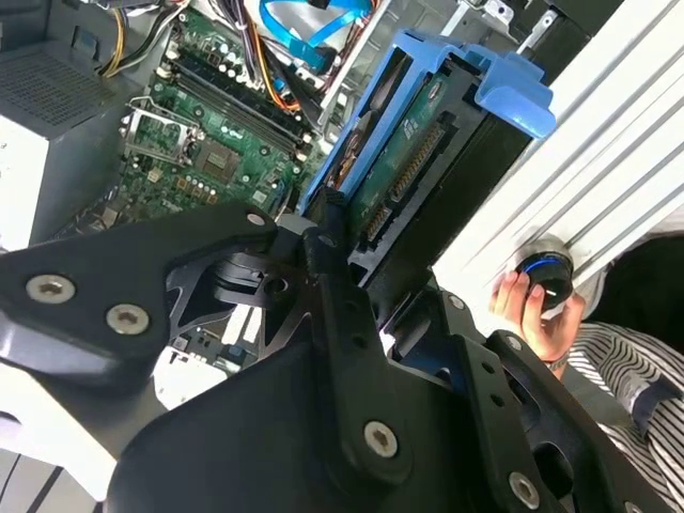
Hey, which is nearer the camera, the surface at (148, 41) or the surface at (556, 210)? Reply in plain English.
Looking at the surface at (148, 41) and the surface at (556, 210), the camera sits closer to the surface at (148, 41).
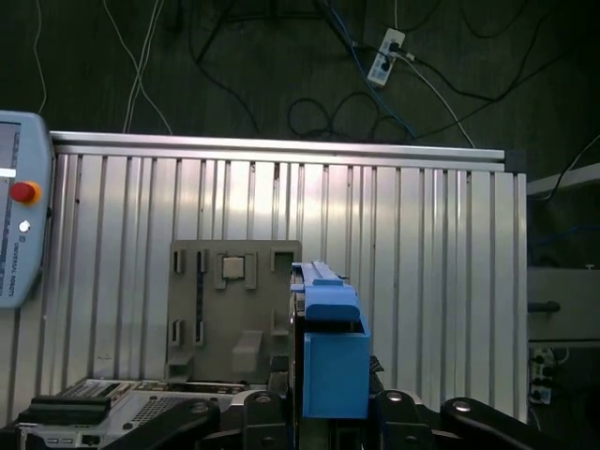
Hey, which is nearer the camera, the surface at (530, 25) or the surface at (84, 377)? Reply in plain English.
Looking at the surface at (530, 25) and the surface at (84, 377), the camera sits closer to the surface at (84, 377).
